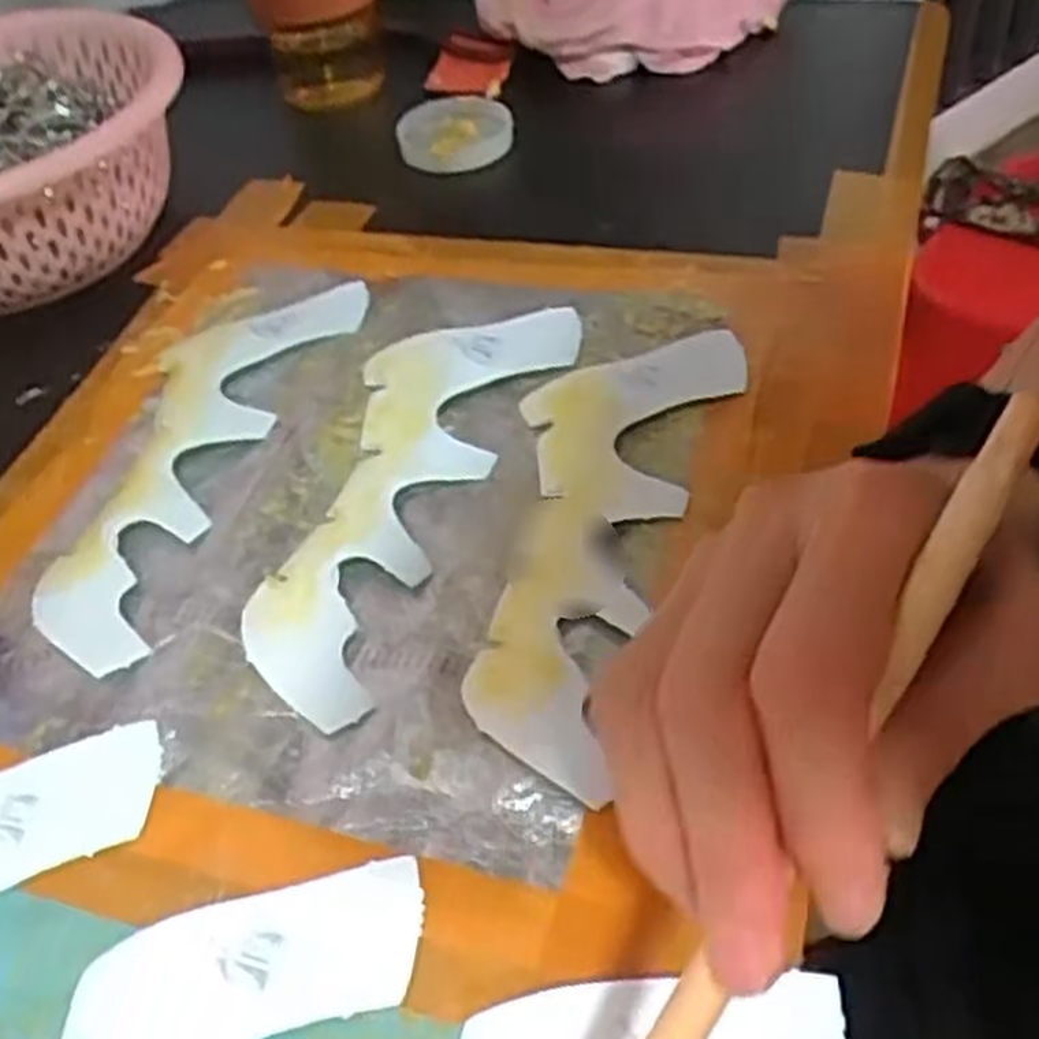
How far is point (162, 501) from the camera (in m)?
0.435
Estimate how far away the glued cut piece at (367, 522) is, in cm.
41.4
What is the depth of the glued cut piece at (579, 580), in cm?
38.9
